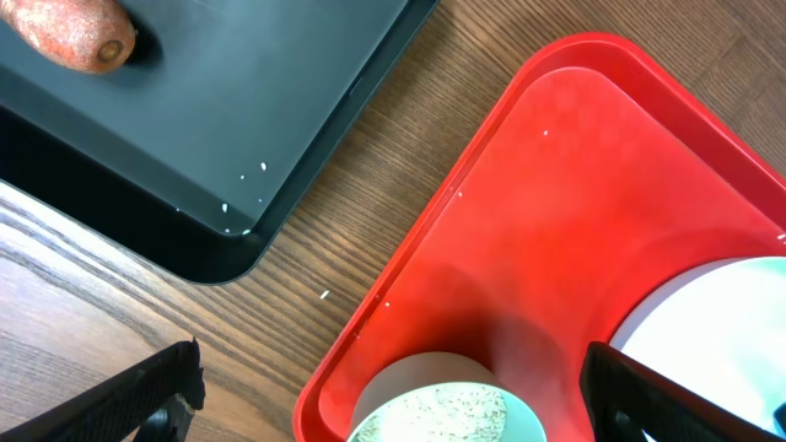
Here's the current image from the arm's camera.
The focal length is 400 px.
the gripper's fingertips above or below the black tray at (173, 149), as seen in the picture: below
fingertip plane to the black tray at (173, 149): 4.8 inches
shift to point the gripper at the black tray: 4.3 inches left; 0.7 inches up
